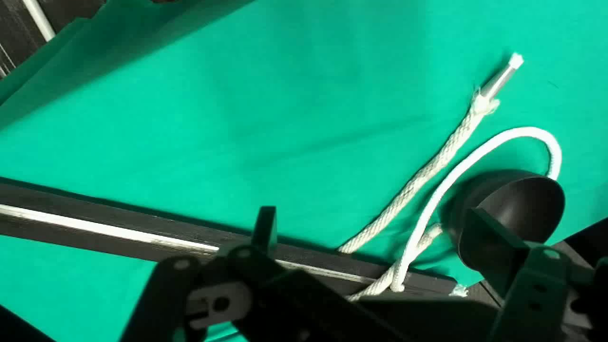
Seen from the camera, pixel (307, 50) lies at a depth of 397 millimetres.
Seen from the camera, pixel (323, 183) lies at a depth of 486 millimetres.
Seen from the camera, pixel (3, 210) lies at a depth of 399 millimetres.
